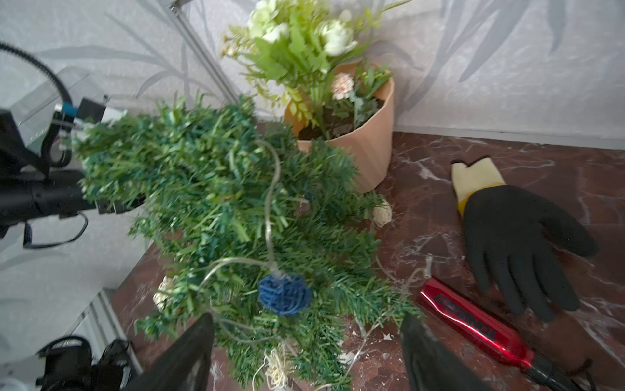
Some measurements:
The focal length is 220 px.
If paper is unrolled rightward across the image from beyond both, which of the black glove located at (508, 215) or the blue ball vanishes under it second?

The black glove

Which sits closer to the frame's right border: the black glove or the blue ball?

The black glove

A rope from the camera is just long enough to reach the black glove. Would it reach the blue ball too?

Yes

If the blue ball were put where the black glove is and the black glove where the blue ball is, would the black glove be moving away from the camera?

No

